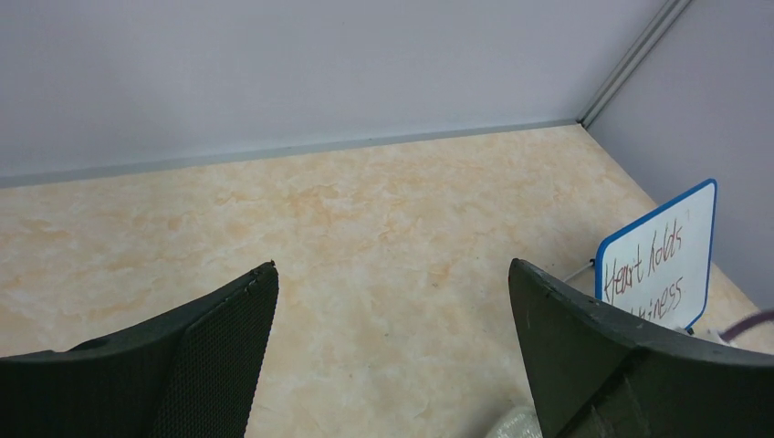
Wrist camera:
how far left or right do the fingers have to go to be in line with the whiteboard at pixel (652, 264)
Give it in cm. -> Should be 30.3 centimeters to the right.
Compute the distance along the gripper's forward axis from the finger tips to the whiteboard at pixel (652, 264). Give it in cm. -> 17.4 centimeters from the fingertips.
